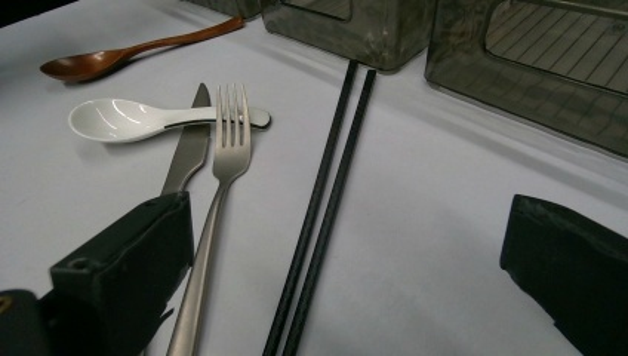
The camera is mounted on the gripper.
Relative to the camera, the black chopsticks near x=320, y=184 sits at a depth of 0.17 m.
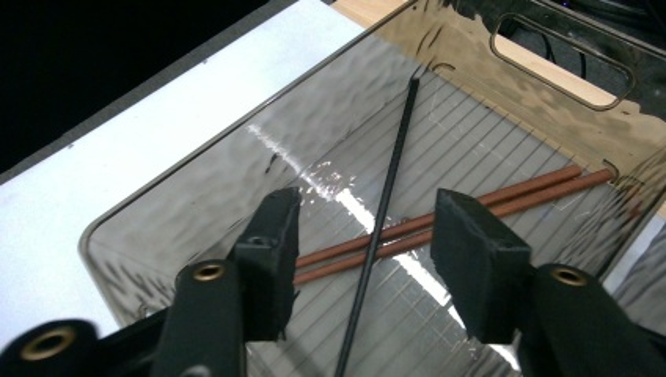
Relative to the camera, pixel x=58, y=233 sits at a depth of 0.23 m.
